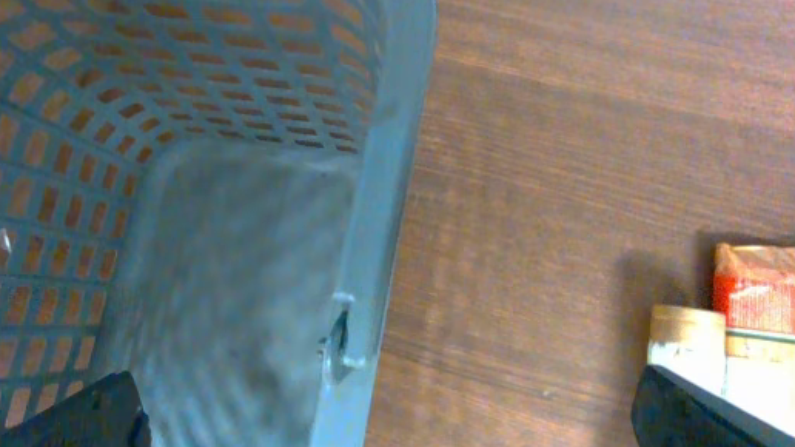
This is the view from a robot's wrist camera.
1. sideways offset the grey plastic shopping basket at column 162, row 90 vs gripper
left: 16.4 cm
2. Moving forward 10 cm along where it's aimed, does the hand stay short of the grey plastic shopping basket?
yes
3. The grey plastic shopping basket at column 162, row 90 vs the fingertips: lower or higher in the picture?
higher
